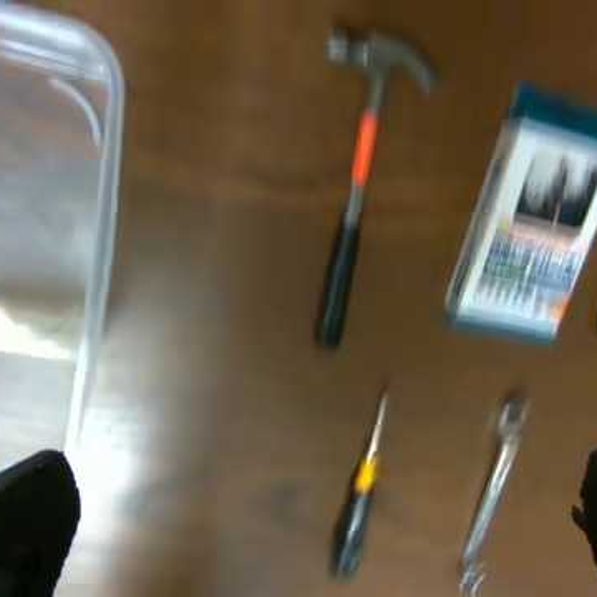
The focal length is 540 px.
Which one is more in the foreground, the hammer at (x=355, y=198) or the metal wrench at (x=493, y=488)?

The hammer.

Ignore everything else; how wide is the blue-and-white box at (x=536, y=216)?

About 0.079 meters.

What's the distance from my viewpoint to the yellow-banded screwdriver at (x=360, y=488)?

About 0.371 meters.

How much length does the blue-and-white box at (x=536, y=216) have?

About 0.152 meters.

